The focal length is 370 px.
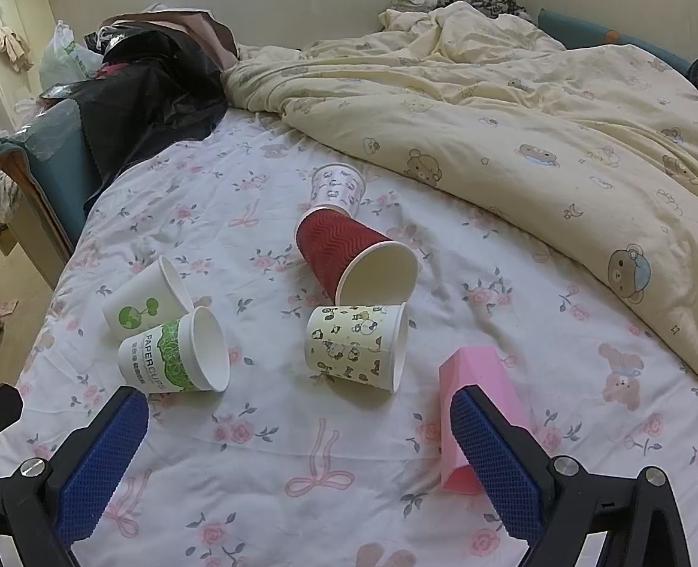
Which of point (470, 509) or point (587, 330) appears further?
point (587, 330)

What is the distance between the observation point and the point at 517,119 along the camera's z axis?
19.33 inches

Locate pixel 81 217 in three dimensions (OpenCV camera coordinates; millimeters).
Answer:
(-454, -117, 505)

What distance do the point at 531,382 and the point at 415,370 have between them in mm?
103

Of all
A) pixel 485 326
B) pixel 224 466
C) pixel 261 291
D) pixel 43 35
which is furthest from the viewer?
pixel 43 35

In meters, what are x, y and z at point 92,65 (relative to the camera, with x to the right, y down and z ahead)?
(-0.793, -0.716, 0.815)

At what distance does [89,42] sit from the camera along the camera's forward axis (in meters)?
0.94

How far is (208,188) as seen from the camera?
0.54 meters

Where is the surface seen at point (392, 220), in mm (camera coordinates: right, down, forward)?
(54, -77, 450)

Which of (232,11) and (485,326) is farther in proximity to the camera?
(232,11)

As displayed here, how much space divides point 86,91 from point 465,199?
72.1cm

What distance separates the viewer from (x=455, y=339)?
328mm

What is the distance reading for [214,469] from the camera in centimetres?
24.8

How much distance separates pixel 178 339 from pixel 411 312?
215mm

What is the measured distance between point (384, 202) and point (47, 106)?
816 mm

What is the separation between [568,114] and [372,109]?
1.203 ft

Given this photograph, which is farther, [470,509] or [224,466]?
[224,466]

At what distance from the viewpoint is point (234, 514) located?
0.22 metres

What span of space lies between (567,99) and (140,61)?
109.3 cm

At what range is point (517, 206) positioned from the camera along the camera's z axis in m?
0.38

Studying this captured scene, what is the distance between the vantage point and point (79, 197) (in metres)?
0.50

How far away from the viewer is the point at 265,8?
1.18 meters

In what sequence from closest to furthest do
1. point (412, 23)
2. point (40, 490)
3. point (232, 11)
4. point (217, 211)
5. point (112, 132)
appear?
point (40, 490) < point (217, 211) < point (112, 132) < point (412, 23) < point (232, 11)
